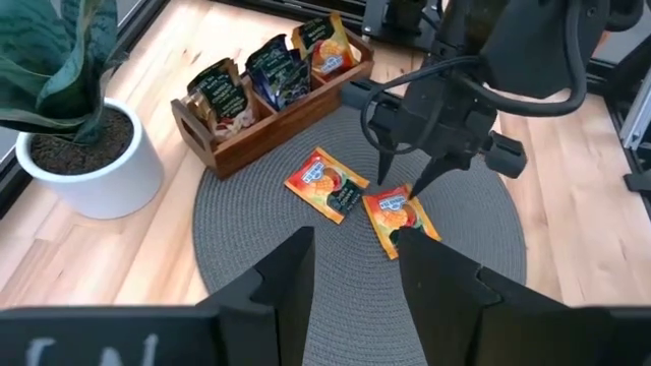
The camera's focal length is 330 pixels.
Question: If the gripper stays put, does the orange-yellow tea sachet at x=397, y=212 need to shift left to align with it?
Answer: yep

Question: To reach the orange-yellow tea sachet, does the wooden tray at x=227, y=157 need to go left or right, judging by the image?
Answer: right

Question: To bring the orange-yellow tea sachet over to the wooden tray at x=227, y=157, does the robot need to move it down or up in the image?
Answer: up

